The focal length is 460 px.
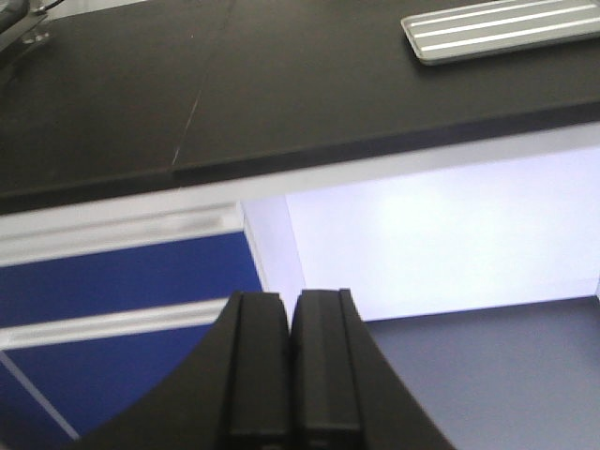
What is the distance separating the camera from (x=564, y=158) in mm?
859

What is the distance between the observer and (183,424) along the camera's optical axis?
0.238 feet

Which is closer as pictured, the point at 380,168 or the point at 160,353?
the point at 380,168

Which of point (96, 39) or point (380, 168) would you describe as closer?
point (380, 168)

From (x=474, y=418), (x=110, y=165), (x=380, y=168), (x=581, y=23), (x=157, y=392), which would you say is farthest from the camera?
(x=474, y=418)

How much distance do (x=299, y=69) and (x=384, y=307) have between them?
28.16 inches

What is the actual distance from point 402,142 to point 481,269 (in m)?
0.721

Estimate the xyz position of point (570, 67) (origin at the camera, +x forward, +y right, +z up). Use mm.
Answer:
(451, 270, 134)

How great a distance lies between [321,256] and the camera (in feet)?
3.326

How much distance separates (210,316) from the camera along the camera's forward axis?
610mm

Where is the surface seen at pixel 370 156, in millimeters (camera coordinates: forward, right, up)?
(434, 74, 47)

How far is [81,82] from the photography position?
69.2 cm

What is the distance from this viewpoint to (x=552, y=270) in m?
1.039

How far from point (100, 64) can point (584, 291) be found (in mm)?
1125

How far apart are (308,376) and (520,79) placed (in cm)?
45.4

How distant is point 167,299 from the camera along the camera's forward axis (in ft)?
1.940

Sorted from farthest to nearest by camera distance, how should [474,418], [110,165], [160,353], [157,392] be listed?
[474,418]
[160,353]
[110,165]
[157,392]

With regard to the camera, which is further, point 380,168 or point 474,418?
point 474,418

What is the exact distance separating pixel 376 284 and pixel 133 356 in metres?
0.586

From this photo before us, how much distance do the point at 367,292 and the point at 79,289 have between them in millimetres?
679

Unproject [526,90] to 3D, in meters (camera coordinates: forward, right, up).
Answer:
(0.435, 0.219, 0.108)

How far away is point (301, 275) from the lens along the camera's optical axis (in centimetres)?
99.7

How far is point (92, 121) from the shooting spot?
57.3cm
